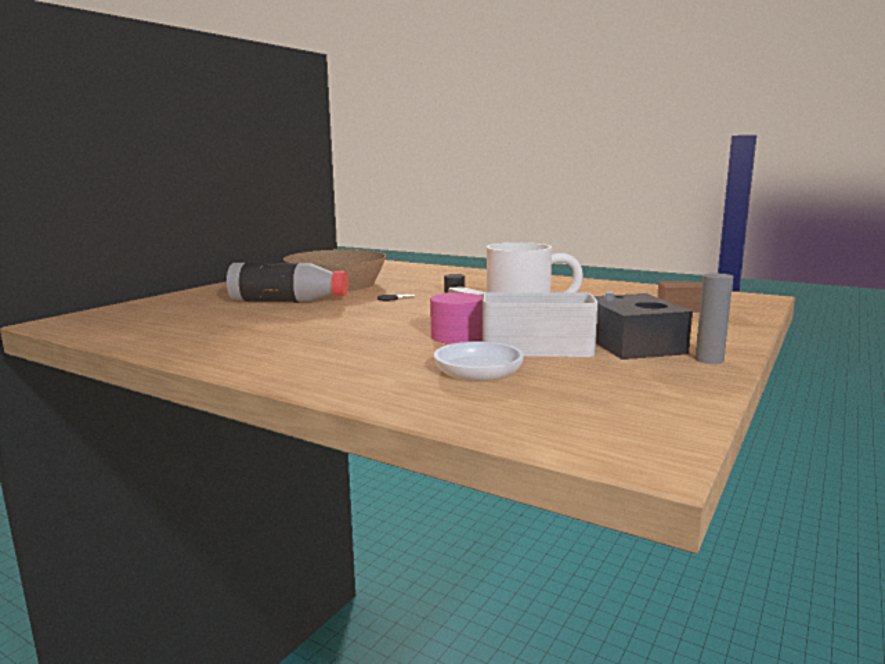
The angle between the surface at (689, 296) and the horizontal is 90 degrees.
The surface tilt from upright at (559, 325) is 0 degrees.
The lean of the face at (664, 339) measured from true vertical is 0 degrees.
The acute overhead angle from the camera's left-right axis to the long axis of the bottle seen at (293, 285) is 6 degrees.
